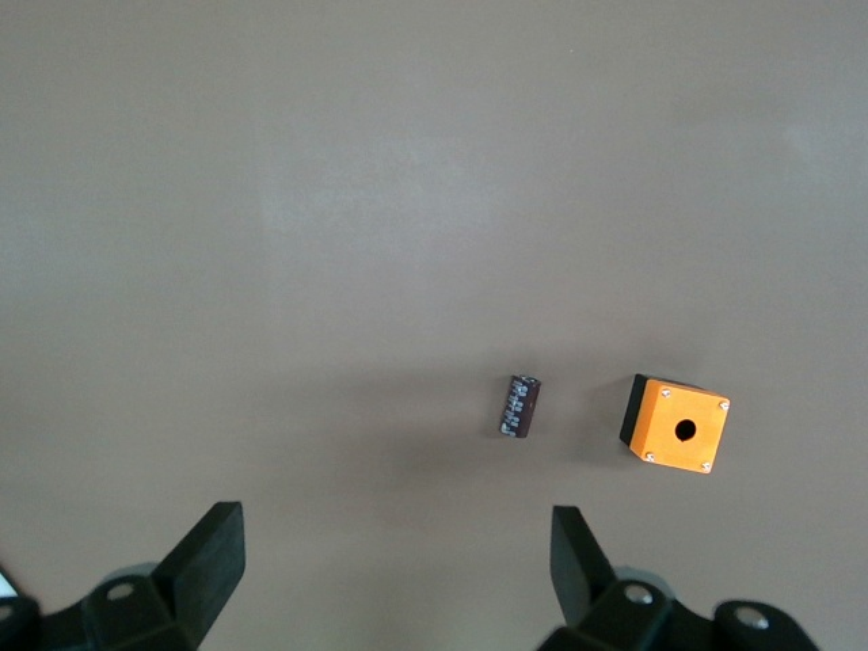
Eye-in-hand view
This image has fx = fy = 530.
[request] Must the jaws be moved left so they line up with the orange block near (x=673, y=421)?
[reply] No.
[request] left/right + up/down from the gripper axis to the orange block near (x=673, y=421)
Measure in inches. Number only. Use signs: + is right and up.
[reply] 9.5, -2.8
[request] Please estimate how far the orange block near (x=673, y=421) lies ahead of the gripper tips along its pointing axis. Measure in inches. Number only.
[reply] 13.1
